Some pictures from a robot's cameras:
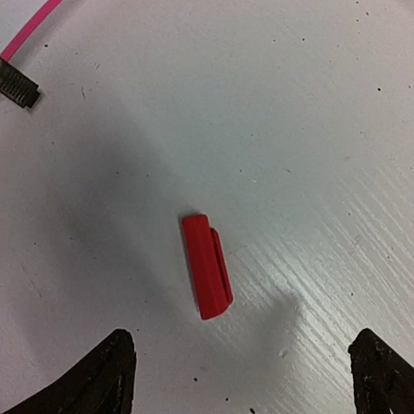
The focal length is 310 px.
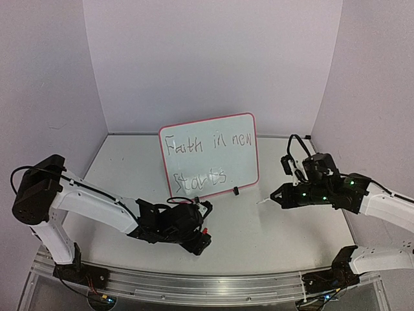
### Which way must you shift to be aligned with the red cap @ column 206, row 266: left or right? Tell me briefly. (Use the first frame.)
From what I can see, left.

